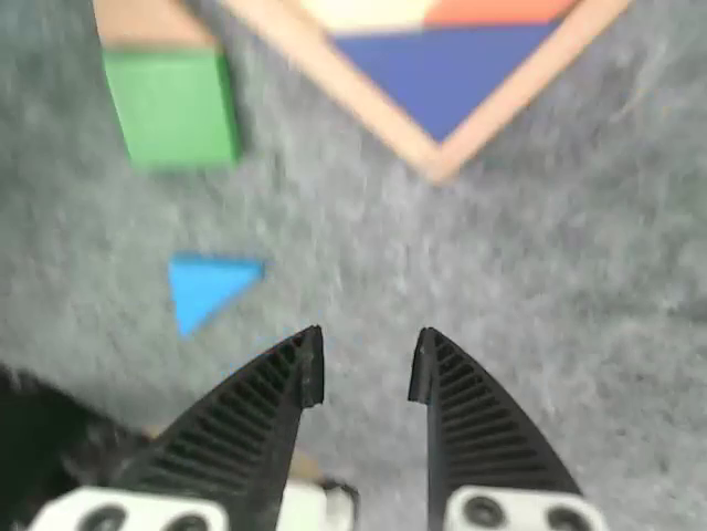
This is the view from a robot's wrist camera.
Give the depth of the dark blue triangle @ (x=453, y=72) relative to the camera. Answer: 15.1 cm.
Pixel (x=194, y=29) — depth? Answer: 14.9 cm.
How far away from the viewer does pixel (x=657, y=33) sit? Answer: 15.1 cm.
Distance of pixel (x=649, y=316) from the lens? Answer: 20.2 cm.
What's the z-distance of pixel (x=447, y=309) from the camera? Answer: 20.4 cm.
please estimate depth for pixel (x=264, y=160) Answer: 17.6 cm.
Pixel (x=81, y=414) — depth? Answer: 23.3 cm.
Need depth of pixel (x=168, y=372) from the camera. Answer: 22.6 cm.
